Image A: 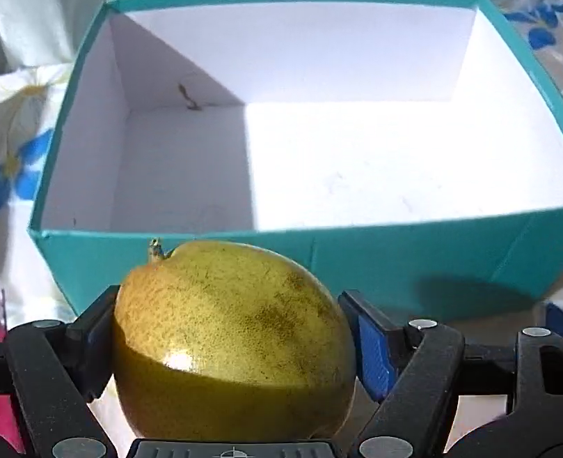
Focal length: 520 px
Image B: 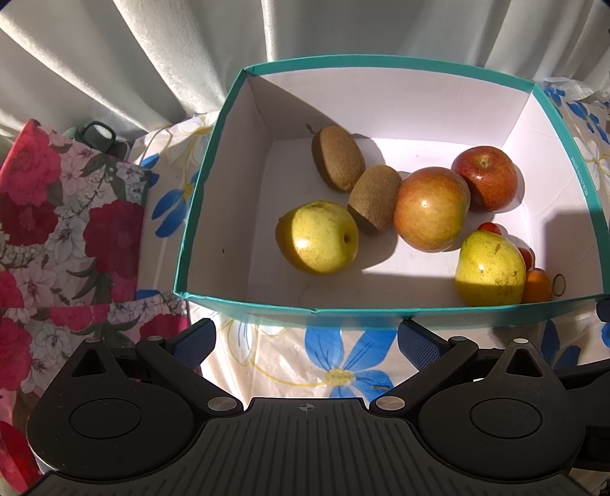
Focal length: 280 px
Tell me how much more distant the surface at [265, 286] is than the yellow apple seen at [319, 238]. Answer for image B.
54 mm

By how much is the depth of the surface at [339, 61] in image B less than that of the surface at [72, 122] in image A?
73 mm

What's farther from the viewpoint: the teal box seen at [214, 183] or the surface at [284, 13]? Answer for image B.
the surface at [284, 13]

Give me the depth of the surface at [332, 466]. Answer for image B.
40 mm

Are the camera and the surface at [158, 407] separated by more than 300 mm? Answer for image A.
no

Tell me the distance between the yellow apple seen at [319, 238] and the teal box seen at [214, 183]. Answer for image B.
84 mm

